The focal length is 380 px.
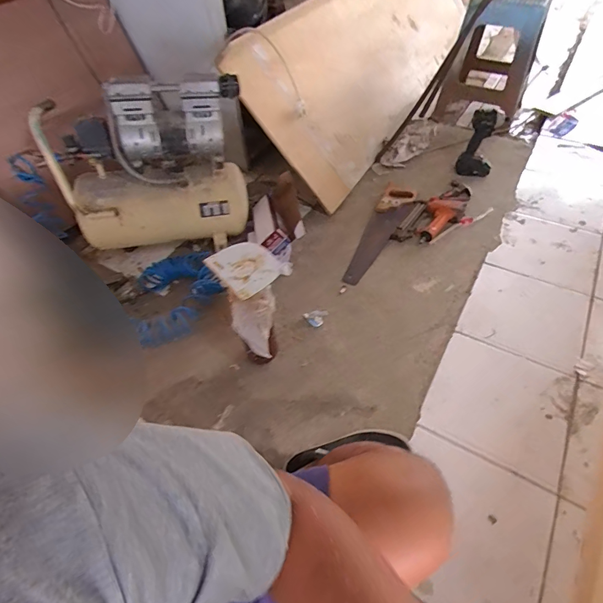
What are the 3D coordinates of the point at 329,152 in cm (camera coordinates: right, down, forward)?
(11.2, -59.0, 150.5)

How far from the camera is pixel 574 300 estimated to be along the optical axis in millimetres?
1085

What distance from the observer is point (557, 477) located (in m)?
0.778

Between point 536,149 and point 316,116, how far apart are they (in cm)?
94.6

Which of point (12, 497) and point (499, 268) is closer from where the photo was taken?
point (12, 497)

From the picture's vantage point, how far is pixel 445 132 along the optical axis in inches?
64.67

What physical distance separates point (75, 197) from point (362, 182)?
1021 millimetres

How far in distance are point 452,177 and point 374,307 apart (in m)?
0.722

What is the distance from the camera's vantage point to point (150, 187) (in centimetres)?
114.9

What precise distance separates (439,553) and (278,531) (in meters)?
0.187

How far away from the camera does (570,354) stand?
97.0 centimetres

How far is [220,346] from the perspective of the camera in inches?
42.61

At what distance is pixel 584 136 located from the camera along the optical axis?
1.654 metres

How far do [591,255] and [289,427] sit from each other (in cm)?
106.7

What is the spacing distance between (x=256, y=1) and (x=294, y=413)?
1.354 metres

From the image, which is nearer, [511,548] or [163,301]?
[511,548]

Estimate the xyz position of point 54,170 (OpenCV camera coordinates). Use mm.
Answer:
(-719, -382, 1107)

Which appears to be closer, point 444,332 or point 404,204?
point 444,332

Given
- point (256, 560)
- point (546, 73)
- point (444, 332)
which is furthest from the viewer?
point (546, 73)

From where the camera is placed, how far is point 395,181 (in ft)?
4.885

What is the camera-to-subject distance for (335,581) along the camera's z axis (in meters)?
0.254

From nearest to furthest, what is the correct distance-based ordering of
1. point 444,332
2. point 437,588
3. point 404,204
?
1. point 437,588
2. point 444,332
3. point 404,204

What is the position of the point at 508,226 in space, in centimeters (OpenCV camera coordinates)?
(70.2, -25.3, 129.1)
